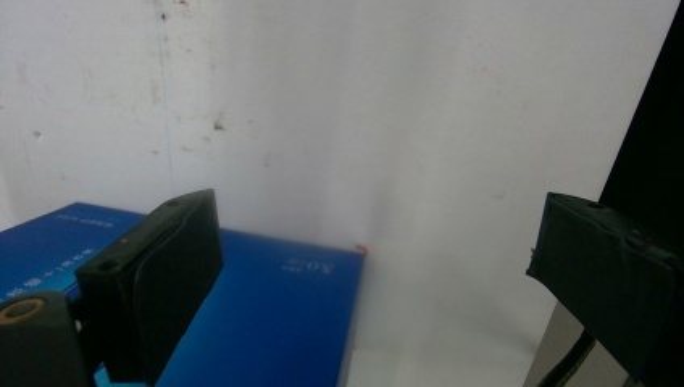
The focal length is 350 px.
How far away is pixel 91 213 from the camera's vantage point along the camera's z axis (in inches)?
10.69

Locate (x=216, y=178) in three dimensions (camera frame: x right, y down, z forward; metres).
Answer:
(-0.093, -0.012, 0.260)

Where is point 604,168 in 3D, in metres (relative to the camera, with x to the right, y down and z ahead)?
(0.163, -0.016, 0.216)

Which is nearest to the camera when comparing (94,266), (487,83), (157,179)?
(94,266)

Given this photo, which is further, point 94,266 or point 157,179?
point 157,179

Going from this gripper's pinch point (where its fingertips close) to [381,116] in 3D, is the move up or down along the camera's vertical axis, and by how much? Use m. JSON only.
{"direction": "up", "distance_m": 0.057}

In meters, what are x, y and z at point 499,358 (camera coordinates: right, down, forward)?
(0.126, 0.133, 0.280)

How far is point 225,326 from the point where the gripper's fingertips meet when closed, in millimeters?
118

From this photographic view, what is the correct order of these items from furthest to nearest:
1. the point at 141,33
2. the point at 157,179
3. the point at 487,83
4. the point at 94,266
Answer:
1. the point at 157,179
2. the point at 141,33
3. the point at 487,83
4. the point at 94,266

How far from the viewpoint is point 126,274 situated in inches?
2.47

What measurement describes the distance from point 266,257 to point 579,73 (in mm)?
225

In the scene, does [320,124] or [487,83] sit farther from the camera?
[320,124]

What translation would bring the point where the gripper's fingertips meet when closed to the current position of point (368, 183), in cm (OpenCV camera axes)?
(0.9, -1.5, 12.9)

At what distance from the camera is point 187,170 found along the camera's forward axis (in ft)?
0.859

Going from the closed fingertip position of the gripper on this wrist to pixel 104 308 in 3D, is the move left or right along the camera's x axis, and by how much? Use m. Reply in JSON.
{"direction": "left", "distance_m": 0.052}

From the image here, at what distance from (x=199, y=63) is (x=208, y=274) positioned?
185 millimetres

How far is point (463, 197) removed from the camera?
23.6 cm

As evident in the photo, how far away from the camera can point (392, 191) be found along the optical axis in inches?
9.54

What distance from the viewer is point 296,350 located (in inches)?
6.84

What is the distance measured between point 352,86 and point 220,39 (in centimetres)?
9.0

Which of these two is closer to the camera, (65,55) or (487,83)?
(487,83)

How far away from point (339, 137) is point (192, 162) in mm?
112

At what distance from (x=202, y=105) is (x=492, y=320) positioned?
10.46 inches

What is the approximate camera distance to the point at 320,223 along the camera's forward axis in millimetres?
260

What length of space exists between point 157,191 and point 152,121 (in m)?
0.055

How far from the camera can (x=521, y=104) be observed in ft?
0.689

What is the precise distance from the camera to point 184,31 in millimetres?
225
